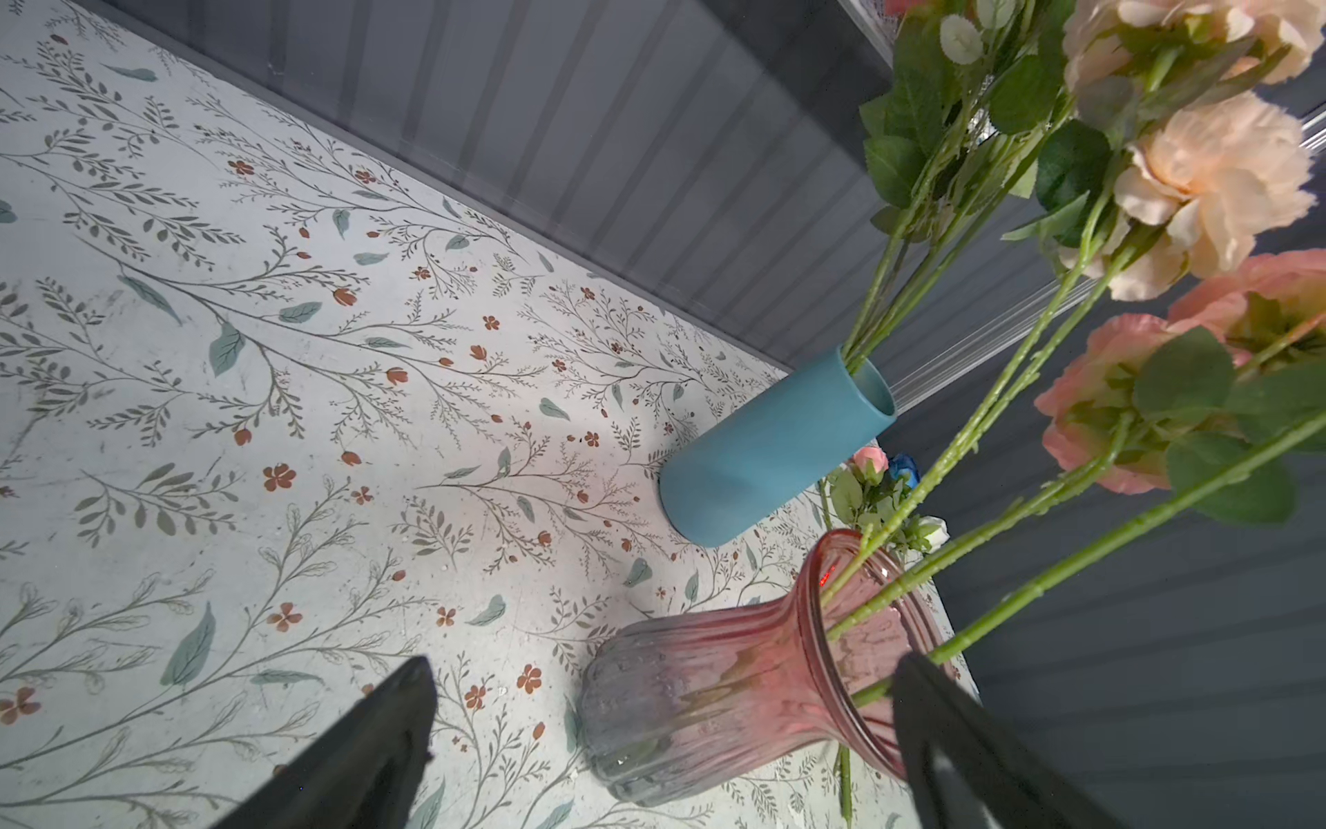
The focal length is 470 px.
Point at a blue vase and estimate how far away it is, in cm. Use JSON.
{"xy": [775, 444], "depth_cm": 37.4}
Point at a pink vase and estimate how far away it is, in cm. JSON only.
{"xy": [717, 709], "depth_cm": 24.3}
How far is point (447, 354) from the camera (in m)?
0.402
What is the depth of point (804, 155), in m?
0.545
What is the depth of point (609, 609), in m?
0.374
